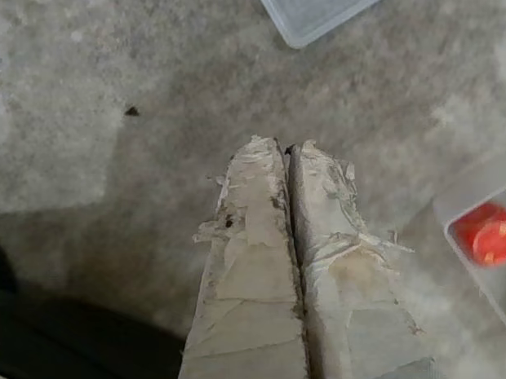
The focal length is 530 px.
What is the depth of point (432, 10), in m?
0.49
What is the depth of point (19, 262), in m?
0.58
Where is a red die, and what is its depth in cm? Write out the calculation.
Location: (486, 231)
Endpoints: (473, 210), (505, 261)
Span in pixels = √((505 - 473)² + (261 - 210)²) = 60 px
Real span ≈ 5.8 cm
Depth = focal length × real span / span in pixels = 530 × 5.8 / 60 = 51.2 cm
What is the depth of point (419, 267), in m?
0.57
